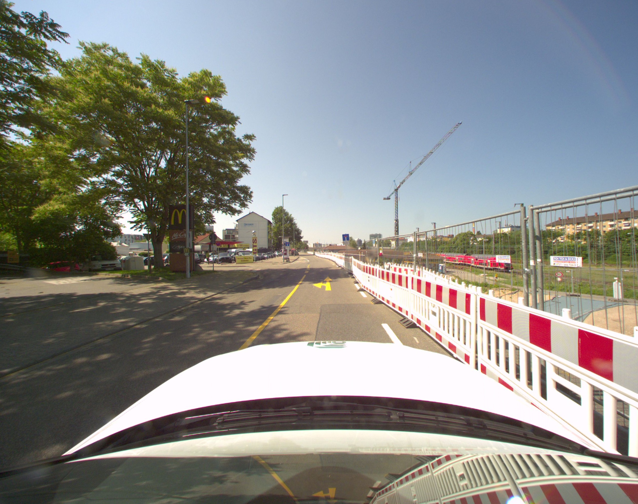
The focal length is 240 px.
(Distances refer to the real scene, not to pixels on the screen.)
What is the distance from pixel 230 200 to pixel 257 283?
30.6 feet

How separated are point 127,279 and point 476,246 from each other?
16.7m

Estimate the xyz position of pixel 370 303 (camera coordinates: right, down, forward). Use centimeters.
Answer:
(139, 153, 706)

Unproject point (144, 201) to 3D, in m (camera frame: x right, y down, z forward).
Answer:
(-11.82, -3.18, 15.76)

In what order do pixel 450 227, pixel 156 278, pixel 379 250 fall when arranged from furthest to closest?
pixel 156 278 > pixel 379 250 > pixel 450 227

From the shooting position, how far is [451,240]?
4.15 metres

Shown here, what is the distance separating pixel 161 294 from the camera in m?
8.98

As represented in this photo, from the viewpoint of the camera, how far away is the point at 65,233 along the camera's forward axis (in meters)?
18.6

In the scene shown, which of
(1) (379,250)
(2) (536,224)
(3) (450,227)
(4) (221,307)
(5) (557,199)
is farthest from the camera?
(1) (379,250)

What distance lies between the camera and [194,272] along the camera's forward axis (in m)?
16.2

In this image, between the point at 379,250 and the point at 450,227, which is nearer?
the point at 450,227

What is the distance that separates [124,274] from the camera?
14.9 m

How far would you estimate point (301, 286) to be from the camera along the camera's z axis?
10.7m

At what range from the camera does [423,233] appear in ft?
19.7

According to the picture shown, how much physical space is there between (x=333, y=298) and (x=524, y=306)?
18.2 metres

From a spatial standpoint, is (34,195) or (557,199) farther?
(34,195)

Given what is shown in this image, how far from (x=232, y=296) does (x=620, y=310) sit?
19.4m

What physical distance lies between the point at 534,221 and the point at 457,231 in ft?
3.97

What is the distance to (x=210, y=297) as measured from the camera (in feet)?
30.0

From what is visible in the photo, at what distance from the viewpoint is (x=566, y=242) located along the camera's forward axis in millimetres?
2279

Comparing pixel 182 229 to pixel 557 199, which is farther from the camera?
pixel 182 229

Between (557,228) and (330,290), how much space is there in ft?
25.3

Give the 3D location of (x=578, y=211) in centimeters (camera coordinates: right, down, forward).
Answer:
(217, -33, 203)
